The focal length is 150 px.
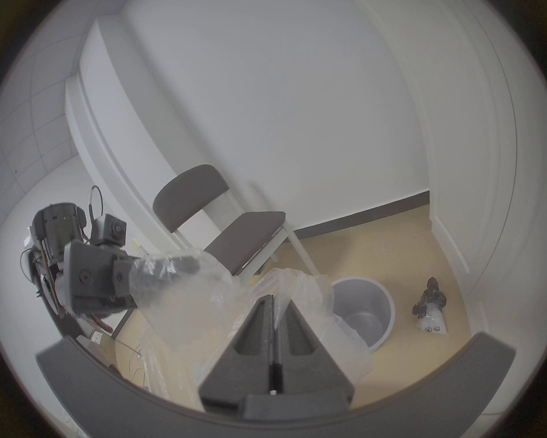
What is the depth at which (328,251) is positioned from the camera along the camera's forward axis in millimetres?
857

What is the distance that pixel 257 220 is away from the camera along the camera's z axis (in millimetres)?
632

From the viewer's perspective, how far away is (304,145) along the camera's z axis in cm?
70.5

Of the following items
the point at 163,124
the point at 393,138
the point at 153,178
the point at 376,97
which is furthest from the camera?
the point at 153,178

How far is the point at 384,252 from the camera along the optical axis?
2.072 feet

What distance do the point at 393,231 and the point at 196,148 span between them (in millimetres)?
1270

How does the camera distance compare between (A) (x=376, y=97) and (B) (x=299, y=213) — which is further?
(B) (x=299, y=213)

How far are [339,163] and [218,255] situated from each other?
71.2cm

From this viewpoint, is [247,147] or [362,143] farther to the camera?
[247,147]

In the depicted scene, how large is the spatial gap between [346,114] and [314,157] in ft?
0.856

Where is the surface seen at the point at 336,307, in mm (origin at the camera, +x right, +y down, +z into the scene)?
(220, 304, 450)

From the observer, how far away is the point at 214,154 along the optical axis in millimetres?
880

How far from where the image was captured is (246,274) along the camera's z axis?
48.0 cm

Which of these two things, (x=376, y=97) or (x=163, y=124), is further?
(x=163, y=124)

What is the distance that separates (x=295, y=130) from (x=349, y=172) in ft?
1.146

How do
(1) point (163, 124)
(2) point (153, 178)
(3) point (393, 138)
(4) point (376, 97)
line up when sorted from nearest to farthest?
(4) point (376, 97)
(3) point (393, 138)
(1) point (163, 124)
(2) point (153, 178)

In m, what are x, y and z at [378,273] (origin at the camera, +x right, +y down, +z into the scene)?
(0.477, 0.246, 0.571)

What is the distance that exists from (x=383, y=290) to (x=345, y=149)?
62.6 cm

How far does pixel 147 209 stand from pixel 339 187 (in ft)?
4.722

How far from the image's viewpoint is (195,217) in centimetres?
86.9

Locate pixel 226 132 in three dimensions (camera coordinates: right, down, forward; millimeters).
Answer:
(-271, -498, 773)

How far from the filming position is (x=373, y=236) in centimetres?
74.4

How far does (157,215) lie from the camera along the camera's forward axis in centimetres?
59.9
